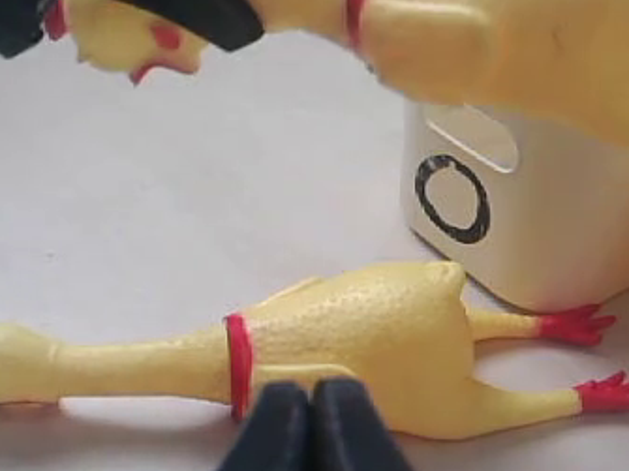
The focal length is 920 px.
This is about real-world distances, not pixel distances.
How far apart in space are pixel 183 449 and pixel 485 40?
26.9cm

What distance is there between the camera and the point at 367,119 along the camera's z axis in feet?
2.418

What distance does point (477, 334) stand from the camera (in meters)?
0.527

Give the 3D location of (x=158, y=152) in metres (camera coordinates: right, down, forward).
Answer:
(-0.116, -0.061, 0.684)

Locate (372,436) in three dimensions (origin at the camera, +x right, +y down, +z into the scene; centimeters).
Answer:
(0.6, 2.1, 10.0)

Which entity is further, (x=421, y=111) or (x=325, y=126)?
(x=325, y=126)

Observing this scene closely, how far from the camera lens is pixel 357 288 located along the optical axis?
46.7cm

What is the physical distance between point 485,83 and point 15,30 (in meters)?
0.156

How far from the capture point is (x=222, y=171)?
2.187 ft

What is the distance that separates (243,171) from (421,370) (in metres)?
0.268

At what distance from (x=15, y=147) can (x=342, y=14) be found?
0.435 metres

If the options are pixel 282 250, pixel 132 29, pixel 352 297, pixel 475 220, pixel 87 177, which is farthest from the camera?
pixel 87 177

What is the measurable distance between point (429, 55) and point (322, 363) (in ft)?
0.625

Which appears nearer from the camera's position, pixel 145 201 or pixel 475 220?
pixel 475 220

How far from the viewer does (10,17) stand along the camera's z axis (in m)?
0.302

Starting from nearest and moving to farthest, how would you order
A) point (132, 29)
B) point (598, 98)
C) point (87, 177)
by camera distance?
point (598, 98) → point (132, 29) → point (87, 177)

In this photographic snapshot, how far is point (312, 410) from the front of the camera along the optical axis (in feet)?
0.350

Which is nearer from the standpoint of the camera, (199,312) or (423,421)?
(423,421)

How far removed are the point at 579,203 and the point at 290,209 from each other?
0.211 meters

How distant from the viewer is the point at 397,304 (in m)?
0.450

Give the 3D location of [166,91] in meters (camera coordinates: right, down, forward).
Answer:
(-0.123, -0.120, 0.762)

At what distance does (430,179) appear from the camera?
56.8cm

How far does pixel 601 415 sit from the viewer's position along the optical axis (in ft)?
1.619
